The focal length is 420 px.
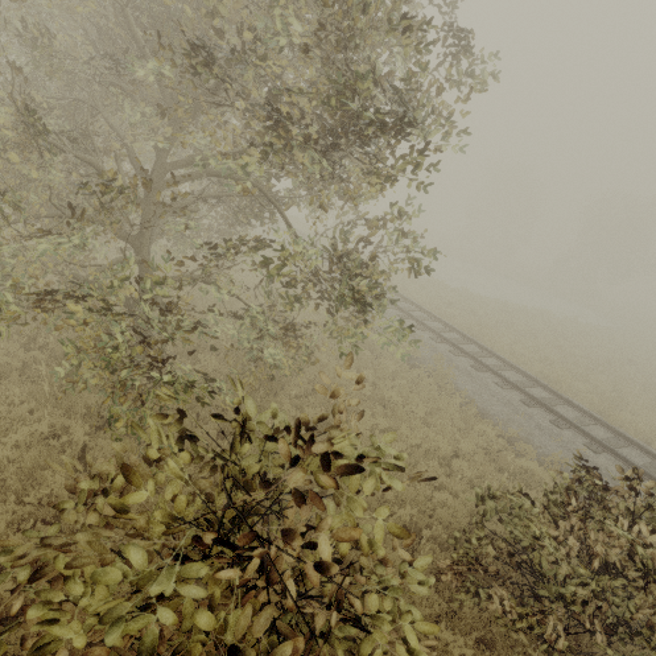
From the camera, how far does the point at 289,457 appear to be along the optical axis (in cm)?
253

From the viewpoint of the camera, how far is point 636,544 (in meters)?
4.50

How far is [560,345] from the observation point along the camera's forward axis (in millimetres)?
21618

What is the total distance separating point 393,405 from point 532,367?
8942mm

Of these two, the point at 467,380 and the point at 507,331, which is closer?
the point at 467,380

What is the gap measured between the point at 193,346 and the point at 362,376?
6860 millimetres

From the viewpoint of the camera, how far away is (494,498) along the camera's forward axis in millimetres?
5963

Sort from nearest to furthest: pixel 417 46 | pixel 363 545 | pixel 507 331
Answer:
pixel 363 545 → pixel 417 46 → pixel 507 331

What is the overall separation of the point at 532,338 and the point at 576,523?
1796 centimetres

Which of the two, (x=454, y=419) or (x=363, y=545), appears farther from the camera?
(x=454, y=419)

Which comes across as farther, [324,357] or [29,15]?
[324,357]

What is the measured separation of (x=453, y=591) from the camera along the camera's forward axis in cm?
632

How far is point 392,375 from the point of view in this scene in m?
13.0

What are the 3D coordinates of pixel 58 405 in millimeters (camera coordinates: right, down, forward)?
(-4675, 1348, 7252)

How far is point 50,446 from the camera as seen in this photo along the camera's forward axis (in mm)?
6411

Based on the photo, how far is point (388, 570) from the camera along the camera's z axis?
4.00m

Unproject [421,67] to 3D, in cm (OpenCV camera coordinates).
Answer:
(101, -281, 451)

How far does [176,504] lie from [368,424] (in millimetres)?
7073

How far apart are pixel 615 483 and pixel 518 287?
3494 centimetres

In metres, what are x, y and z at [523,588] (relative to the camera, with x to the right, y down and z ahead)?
(3.00, 3.99, 6.68)

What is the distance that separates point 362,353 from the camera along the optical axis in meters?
13.0

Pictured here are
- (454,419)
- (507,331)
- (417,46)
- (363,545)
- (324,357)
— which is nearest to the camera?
(363,545)
